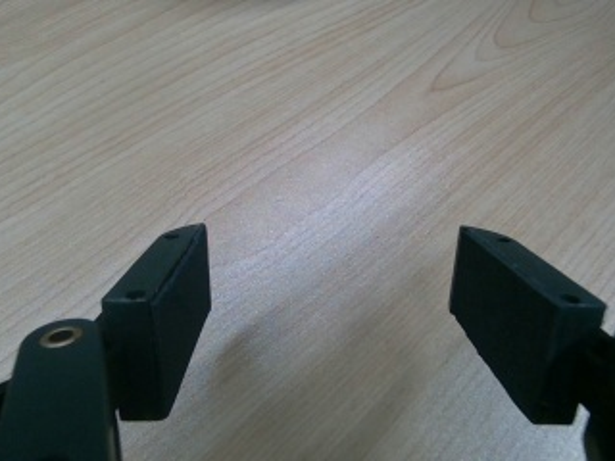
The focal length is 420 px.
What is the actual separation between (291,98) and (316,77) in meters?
0.017

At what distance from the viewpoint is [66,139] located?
0.500 ft

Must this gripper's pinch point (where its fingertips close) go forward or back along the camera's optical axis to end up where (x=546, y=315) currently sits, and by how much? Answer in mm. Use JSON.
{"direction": "back", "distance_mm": 45}

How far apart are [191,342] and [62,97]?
0.440 ft

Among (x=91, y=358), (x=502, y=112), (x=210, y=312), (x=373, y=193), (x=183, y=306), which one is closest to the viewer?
(x=91, y=358)

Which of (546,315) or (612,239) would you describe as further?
(612,239)

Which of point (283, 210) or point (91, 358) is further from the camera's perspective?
point (283, 210)

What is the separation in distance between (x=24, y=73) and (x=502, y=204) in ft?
0.645

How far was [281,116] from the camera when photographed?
0.163m

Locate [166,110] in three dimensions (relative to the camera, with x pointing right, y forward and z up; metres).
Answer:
(-0.056, 0.162, 0.047)

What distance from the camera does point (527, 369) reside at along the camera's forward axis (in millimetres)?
74

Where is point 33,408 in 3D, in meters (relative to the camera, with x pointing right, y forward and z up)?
(-0.034, 0.050, -0.022)

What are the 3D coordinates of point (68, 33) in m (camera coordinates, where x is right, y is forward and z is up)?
(-0.110, 0.186, 0.091)

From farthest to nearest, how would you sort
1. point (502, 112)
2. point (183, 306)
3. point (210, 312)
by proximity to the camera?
point (502, 112) > point (210, 312) > point (183, 306)

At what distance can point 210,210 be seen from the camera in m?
0.138

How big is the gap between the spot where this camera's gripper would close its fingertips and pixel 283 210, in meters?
0.032

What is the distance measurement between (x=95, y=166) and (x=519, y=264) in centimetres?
13.7

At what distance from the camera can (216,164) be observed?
149mm

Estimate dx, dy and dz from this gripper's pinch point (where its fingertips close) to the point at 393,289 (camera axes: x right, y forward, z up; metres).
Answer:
(0.020, 0.012, -0.010)

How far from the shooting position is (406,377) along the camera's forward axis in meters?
0.113

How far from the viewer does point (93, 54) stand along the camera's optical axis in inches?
7.04

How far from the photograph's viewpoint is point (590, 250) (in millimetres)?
136

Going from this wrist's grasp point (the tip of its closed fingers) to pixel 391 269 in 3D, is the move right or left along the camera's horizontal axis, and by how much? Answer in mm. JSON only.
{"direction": "right", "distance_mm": 20}

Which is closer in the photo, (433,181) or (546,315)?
(546,315)

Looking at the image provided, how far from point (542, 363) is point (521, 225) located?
0.264 ft

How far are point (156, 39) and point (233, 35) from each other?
1.37 inches

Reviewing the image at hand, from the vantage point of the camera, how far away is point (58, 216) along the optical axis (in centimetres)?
13.5
